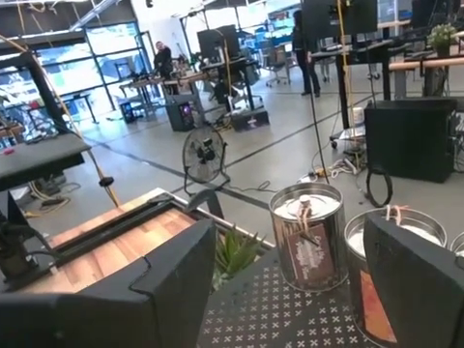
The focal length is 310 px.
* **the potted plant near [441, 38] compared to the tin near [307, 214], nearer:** the tin
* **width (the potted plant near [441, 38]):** 0.16 metres
